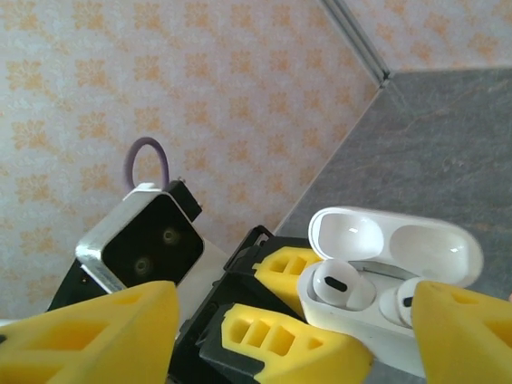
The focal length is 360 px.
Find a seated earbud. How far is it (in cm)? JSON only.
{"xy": [339, 284], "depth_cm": 11.8}
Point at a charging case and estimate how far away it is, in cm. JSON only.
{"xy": [395, 247], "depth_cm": 12.4}
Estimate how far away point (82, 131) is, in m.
0.625
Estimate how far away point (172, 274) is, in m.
0.164
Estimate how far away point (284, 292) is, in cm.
16.0
